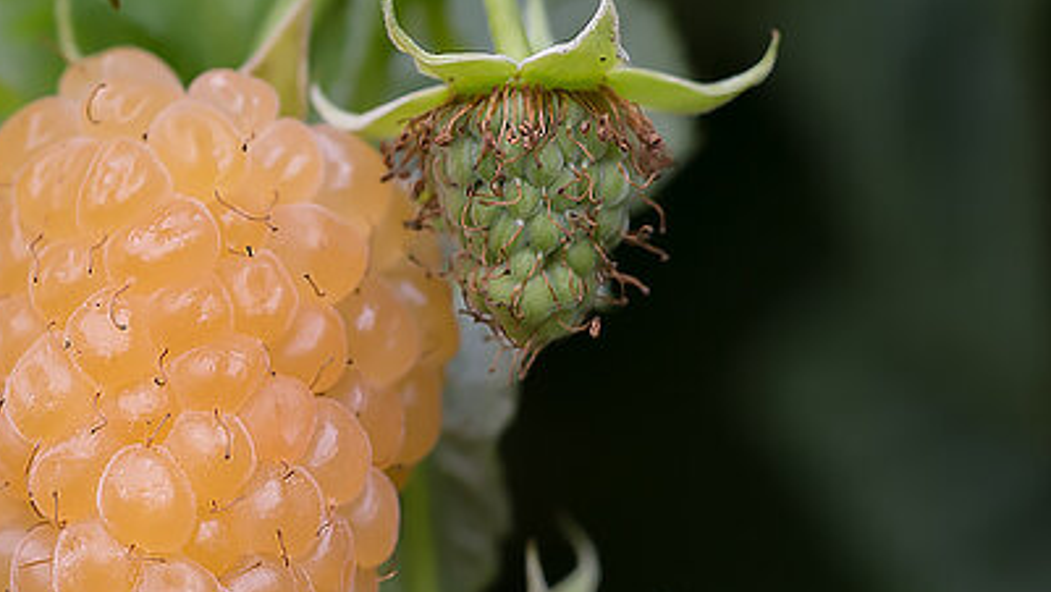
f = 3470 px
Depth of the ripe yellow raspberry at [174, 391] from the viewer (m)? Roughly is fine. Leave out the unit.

0.13

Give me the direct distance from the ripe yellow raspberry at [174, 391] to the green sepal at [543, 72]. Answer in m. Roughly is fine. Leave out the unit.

0.02

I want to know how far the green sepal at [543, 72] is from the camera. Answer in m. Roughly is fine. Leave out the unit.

0.13

